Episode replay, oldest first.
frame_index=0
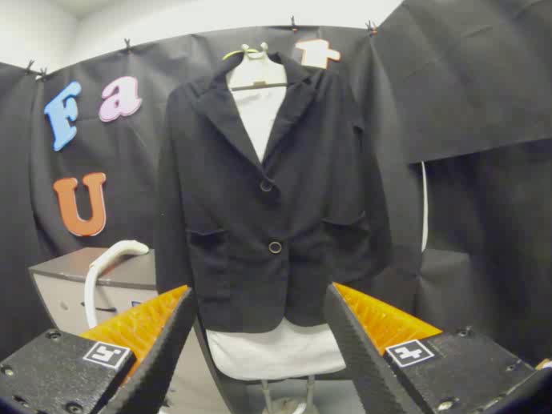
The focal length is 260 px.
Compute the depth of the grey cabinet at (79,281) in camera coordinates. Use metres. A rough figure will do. From the viewpoint of this photo, the grey cabinet at (79,281) is 0.47 m away.
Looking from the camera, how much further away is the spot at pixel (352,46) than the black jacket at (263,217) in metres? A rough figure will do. Measured from the camera, the spot at pixel (352,46) sits behind the black jacket at (263,217) by 0.44 m.
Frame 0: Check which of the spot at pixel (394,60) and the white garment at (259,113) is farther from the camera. Looking at the spot at pixel (394,60) and the white garment at (259,113), the one further back is the spot at pixel (394,60).
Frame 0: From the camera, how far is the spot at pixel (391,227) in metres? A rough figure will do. The depth of the spot at pixel (391,227) is 0.96 m.
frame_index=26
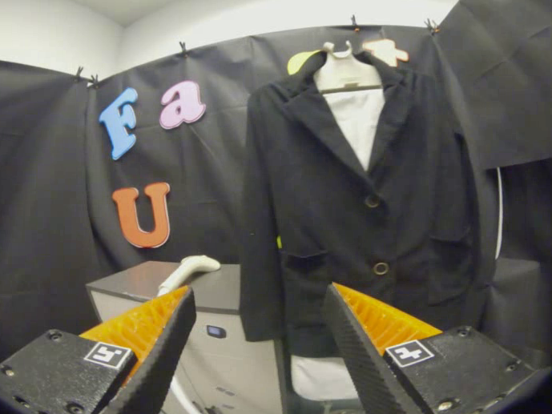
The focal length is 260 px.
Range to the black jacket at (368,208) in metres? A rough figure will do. The black jacket at (368,208) has a depth from the camera of 0.40 m.
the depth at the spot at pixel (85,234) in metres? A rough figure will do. The spot at pixel (85,234) lies at roughly 0.96 m from the camera.
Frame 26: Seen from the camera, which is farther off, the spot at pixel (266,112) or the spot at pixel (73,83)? Given the spot at pixel (266,112) and the spot at pixel (73,83), the farther one from the lens is the spot at pixel (73,83).
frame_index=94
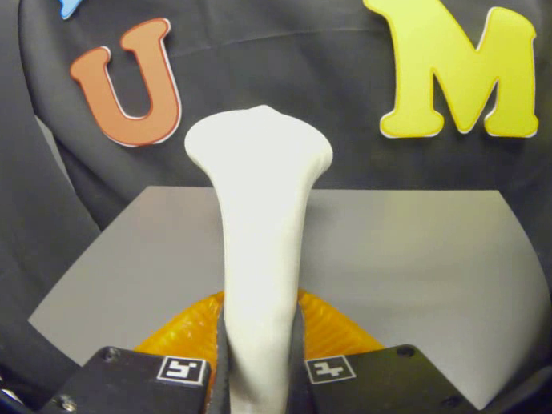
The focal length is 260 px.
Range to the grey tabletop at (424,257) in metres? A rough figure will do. The estimated depth of the grey tabletop at (424,257) from the camera is 0.19 m.
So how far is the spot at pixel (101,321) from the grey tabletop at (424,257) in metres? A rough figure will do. The 3D distance between the spot at pixel (101,321) and the grey tabletop at (424,257) comes to 0.28 m.
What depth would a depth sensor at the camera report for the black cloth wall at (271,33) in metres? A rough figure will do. The camera sees the black cloth wall at (271,33) at a depth of 0.33 m.
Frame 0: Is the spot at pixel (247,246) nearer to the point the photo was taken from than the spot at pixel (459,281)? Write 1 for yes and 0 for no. 1
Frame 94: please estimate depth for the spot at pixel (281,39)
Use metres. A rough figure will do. The picture puts the spot at pixel (281,39) at a depth of 0.33 m.
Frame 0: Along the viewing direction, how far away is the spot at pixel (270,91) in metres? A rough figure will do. Looking through the camera, the spot at pixel (270,91) is about 0.49 m away.
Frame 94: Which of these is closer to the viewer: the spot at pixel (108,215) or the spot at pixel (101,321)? Comparing the spot at pixel (108,215) with the spot at pixel (101,321), the nearer to the camera is the spot at pixel (101,321).
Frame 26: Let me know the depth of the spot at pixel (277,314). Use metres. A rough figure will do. Seen from the camera, the spot at pixel (277,314) lies at a depth of 0.42 m.
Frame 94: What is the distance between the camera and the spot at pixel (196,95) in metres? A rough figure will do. The scene depth at the spot at pixel (196,95) is 0.43 m.
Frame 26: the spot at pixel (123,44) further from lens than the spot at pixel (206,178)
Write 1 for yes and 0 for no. 1
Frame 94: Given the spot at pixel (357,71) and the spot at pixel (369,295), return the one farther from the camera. Between the spot at pixel (369,295) and the spot at pixel (357,71), the one that lies farther from the camera is the spot at pixel (357,71).
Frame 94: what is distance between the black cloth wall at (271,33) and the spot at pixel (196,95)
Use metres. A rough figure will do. Taking depth into account, the black cloth wall at (271,33) and the spot at pixel (196,95) are 0.19 m apart.
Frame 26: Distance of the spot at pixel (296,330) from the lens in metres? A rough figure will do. The estimated depth of the spot at pixel (296,330) from the camera is 0.41 m.
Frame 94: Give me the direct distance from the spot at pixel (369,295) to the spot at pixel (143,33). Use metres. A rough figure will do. Measured in 3D, the distance from the spot at pixel (369,295) to the spot at pixel (143,33) is 0.58 m.
